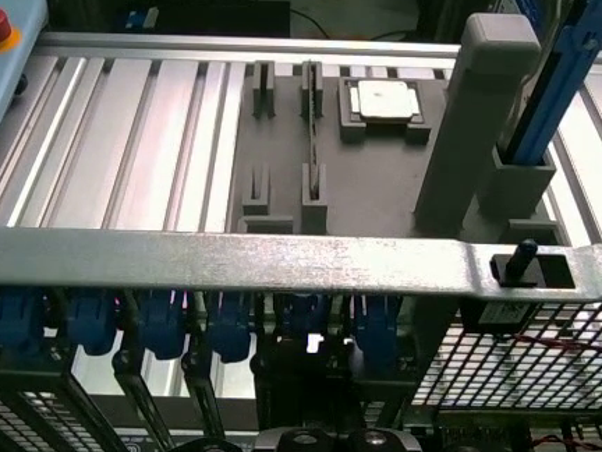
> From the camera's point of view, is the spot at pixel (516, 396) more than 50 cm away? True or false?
false
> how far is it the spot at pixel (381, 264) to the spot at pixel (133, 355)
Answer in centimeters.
~7.9 cm
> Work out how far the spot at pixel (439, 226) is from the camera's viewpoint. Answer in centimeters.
~34.9 cm
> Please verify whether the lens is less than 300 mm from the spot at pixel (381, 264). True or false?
true
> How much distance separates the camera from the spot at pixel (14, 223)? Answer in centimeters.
~35.5 cm
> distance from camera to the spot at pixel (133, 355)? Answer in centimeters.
~16.0 cm
